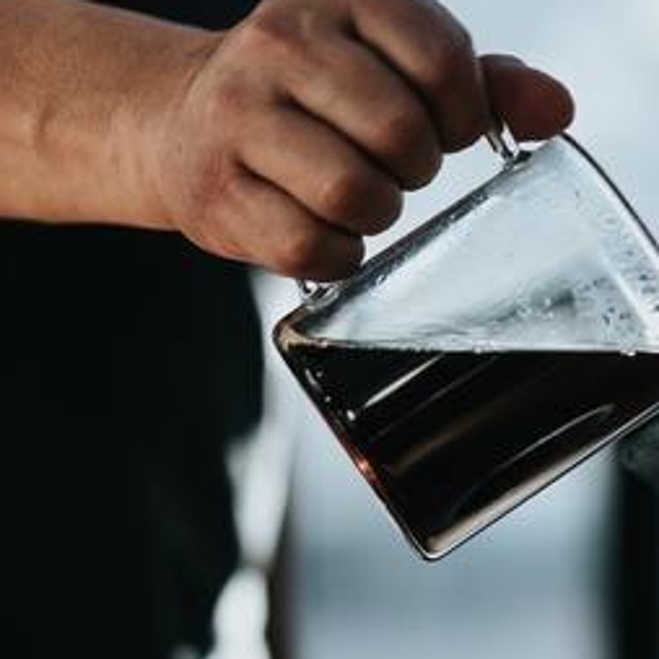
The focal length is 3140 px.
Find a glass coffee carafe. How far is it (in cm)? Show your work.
Position in the image: (499, 343)
Edge pixels: (348, 447), (649, 239)
Apparent size = sqrt((649 - 348)^2 + (447 - 239)^2) = 366 px
Physical size ≈ 10.3 cm
Distance from the camera = focal length * physical size / apparent size = 3140 * 10.3 / 366 = 88.4 cm
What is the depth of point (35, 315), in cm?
117.8
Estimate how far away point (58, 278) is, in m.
1.188
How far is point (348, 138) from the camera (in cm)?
86.3
